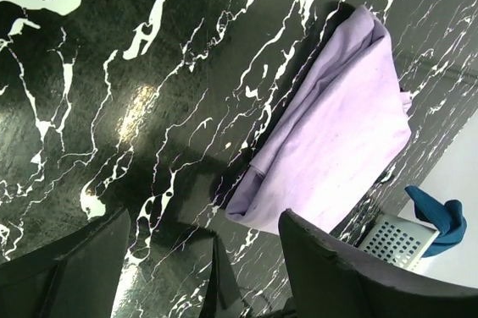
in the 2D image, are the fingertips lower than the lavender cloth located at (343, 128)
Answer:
Yes
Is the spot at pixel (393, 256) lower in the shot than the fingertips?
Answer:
Yes
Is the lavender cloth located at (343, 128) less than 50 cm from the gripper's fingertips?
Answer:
Yes
